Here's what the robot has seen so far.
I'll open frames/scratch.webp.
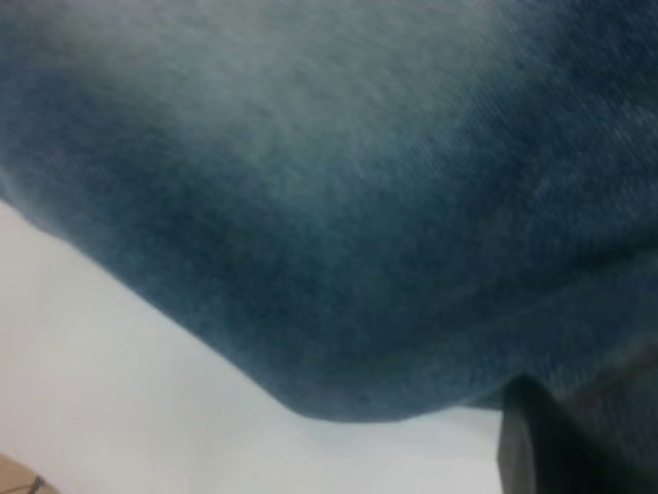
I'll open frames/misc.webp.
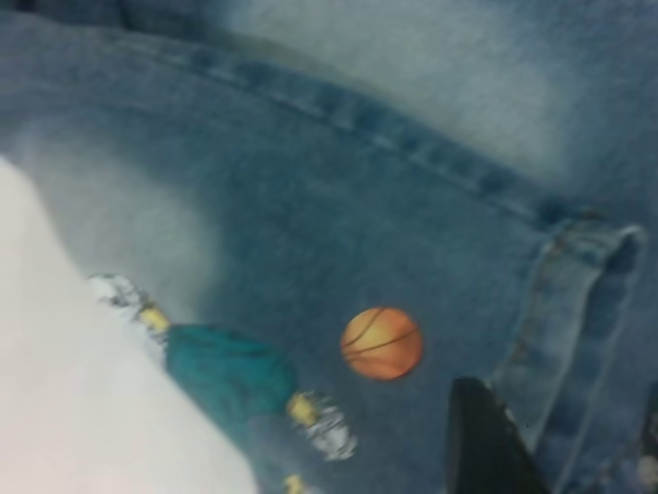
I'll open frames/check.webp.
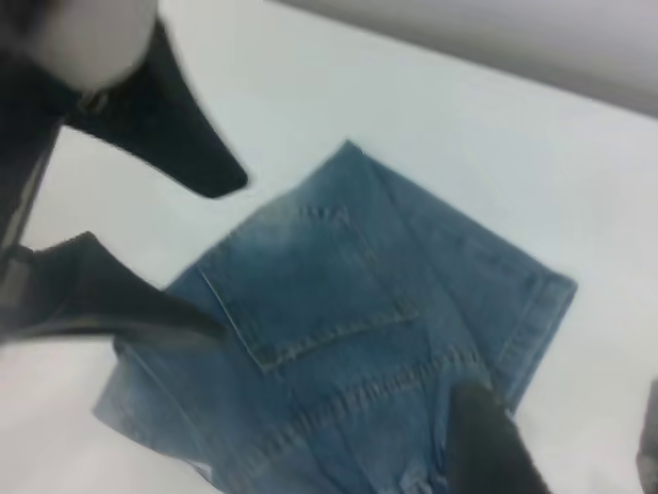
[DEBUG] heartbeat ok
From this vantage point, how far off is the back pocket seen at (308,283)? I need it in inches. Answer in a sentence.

Looking through the camera, the back pocket seen at (308,283) is about 18.7 inches away.

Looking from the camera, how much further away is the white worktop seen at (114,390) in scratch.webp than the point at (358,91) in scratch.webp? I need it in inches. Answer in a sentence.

Subtracting the depth of the point at (358,91) in scratch.webp from that of the white worktop seen at (114,390) in scratch.webp gives 1.7 inches.

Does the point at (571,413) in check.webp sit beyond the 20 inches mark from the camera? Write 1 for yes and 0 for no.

0

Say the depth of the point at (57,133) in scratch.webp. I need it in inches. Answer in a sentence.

The point at (57,133) in scratch.webp is at a depth of 6.4 inches.

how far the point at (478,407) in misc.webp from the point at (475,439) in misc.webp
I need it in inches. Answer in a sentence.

distance from the point at (478,407) in misc.webp to the point at (475,439) in misc.webp is roughly 0.4 inches

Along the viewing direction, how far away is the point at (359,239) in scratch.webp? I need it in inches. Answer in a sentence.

The range from the camera to the point at (359,239) in scratch.webp is 6.2 inches.

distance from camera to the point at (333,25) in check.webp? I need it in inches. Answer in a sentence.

In camera coordinates, the point at (333,25) in check.webp has a depth of 23.3 inches.

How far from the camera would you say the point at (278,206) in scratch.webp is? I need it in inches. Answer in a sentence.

Looking through the camera, the point at (278,206) in scratch.webp is about 6.3 inches away.

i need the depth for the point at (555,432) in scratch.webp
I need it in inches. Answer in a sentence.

The point at (555,432) in scratch.webp has a depth from the camera of 4.0 inches.

